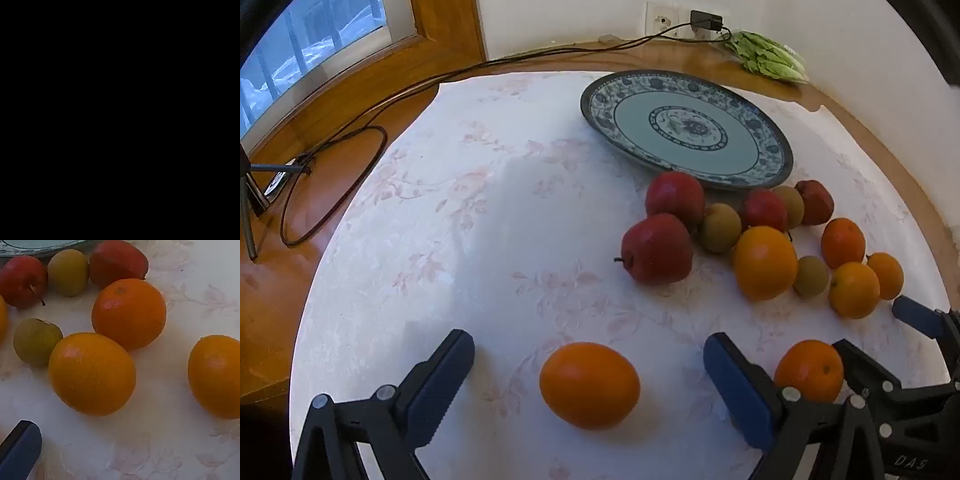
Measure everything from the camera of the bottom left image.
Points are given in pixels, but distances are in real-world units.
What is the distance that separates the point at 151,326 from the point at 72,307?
0.188 feet

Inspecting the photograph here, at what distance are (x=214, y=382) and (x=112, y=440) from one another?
1.99 inches

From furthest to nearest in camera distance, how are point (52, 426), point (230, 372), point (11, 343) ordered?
point (11, 343)
point (52, 426)
point (230, 372)

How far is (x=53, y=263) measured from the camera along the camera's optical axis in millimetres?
147

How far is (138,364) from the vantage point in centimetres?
13.2

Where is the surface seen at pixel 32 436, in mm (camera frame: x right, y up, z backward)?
(-37, -32, -106)

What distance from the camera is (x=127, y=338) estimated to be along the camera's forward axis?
0.388 feet

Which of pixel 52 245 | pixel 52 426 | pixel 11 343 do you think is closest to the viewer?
pixel 52 426

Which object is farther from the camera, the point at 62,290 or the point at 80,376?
the point at 62,290

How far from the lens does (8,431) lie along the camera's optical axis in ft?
0.393

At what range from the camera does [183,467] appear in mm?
105

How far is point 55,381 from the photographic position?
0.109 meters

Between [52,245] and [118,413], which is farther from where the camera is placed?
[52,245]

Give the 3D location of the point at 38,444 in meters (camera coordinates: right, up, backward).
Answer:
(-0.037, -0.037, -0.110)

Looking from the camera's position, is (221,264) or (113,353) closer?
(113,353)

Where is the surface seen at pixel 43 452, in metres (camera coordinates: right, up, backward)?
(-0.036, -0.042, -0.114)

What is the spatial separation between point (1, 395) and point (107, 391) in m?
0.065

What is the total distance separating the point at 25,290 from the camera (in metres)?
0.143

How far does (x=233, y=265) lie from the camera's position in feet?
0.532

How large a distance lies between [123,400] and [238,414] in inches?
1.85

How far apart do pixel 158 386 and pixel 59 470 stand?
0.199ft

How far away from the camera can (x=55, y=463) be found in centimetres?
11.1

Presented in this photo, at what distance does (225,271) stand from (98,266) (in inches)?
3.30
